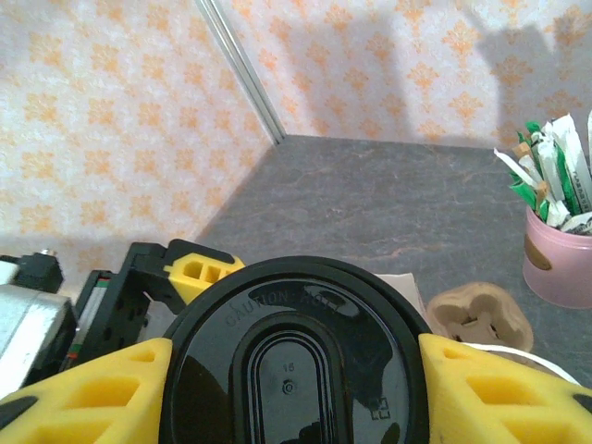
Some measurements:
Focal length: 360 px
| depth excess of the spot at x=406, y=203 over the spot at x=449, y=418 | 0.62 m. |
| distance to the spot at x=201, y=221 minus distance to the spot at x=331, y=244 | 0.19 m. |
| the spot at x=310, y=186 distance from viewpoint | 0.83 m. |
| farther target (the spot at x=191, y=191, the spot at x=578, y=191) | The spot at x=191, y=191. |
